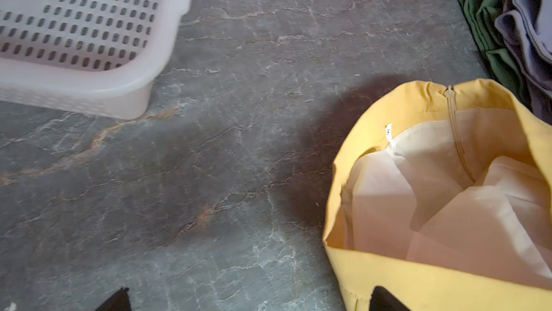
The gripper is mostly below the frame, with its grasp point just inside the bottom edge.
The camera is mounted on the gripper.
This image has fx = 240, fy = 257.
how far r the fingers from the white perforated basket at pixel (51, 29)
286 mm

